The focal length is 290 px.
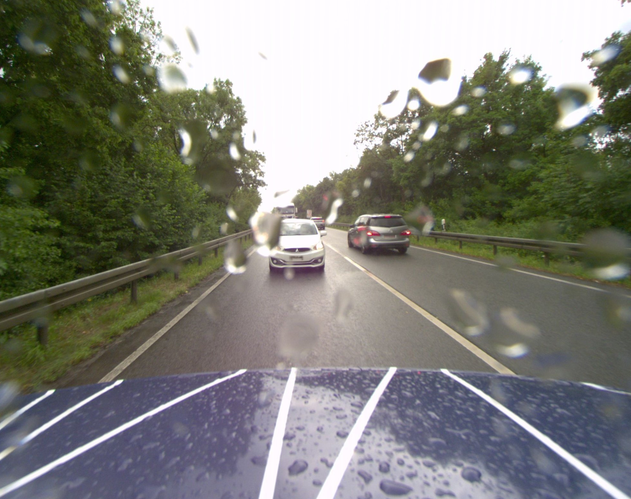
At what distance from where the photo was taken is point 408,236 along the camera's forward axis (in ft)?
32.4

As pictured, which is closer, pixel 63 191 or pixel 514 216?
pixel 63 191

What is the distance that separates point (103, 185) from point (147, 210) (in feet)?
4.97

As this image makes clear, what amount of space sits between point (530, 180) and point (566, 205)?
16.9 ft

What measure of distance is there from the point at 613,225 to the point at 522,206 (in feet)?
13.9

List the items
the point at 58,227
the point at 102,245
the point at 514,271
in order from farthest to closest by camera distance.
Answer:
1. the point at 514,271
2. the point at 102,245
3. the point at 58,227

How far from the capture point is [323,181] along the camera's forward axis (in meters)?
70.9

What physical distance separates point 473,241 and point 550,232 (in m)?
2.66

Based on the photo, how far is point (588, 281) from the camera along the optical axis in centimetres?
737

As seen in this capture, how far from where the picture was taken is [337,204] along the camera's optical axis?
2208 inches

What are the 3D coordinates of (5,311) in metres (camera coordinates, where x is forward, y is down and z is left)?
(4.19, 0.94, 4.71)

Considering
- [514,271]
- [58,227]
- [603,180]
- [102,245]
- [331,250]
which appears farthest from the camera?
[331,250]

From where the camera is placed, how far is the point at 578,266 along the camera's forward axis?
872 centimetres

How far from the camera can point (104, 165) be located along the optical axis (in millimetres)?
6820

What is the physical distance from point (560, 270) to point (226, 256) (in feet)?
37.0

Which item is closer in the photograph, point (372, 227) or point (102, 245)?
point (102, 245)

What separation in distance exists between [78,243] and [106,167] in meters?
1.99

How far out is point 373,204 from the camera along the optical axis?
33086 mm

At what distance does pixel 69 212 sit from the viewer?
243 inches

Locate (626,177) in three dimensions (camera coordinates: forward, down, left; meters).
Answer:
(9.49, -2.27, -9.44)

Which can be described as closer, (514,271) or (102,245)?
(102,245)

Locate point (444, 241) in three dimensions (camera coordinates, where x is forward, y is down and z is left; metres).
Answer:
(16.24, -0.50, -6.81)

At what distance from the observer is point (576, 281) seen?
7250mm
